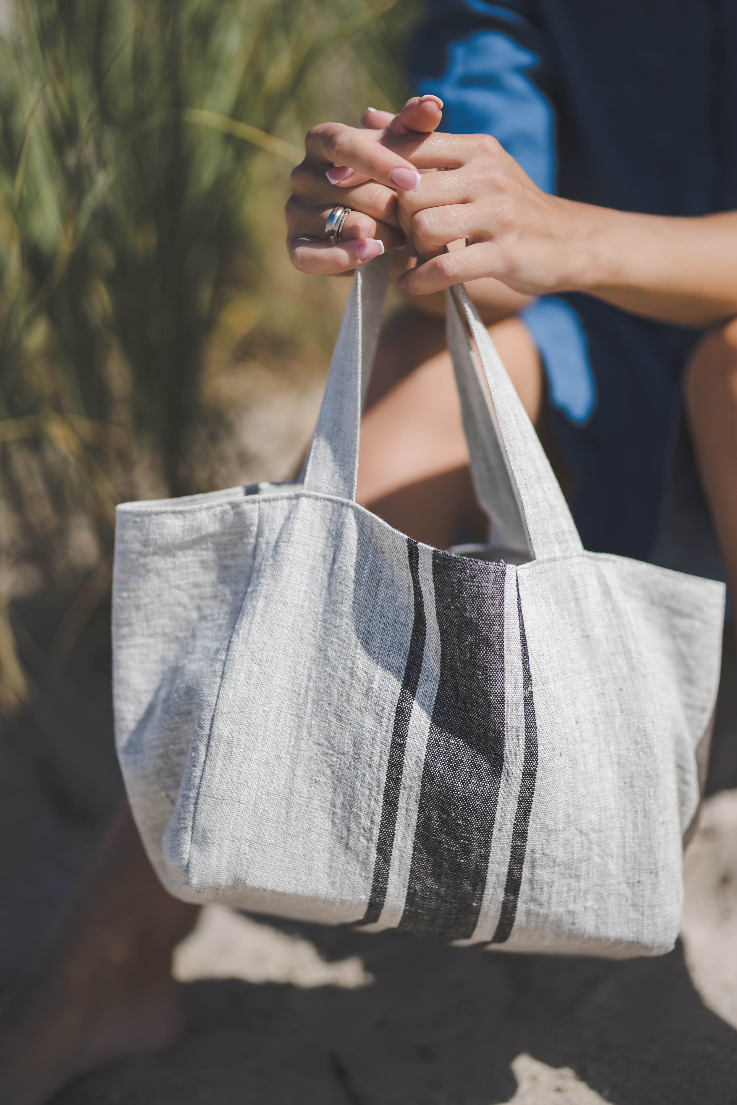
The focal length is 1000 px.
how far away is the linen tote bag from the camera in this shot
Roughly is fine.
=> Around 0.52 metres
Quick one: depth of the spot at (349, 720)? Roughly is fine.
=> Around 0.52 metres
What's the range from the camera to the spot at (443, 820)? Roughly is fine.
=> Around 0.52 metres
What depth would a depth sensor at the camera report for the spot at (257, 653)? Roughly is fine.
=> Around 0.53 metres
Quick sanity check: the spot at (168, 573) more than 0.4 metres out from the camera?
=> Yes
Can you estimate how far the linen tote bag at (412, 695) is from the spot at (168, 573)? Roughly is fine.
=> Around 0.16 metres
